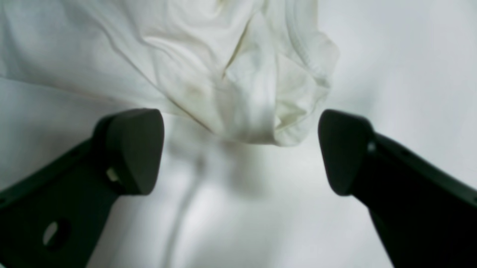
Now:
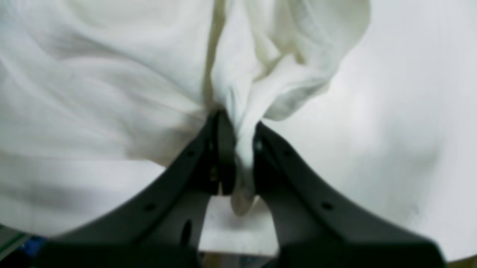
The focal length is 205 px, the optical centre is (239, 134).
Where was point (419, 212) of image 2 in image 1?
out of view
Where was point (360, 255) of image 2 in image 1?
on the gripper
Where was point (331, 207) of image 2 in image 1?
on the gripper
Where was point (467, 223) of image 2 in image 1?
out of view
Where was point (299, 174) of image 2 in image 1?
on the gripper
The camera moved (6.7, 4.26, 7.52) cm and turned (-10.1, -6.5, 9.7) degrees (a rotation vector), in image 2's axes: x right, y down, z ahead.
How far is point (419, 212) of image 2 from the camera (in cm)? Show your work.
Same point in image 1: out of view, so can't triangulate
Estimated depth: about 15.1 cm
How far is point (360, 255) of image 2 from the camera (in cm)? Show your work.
Same point in image 1: it moves with the camera, so can't triangulate
Estimated depth: about 3.8 cm
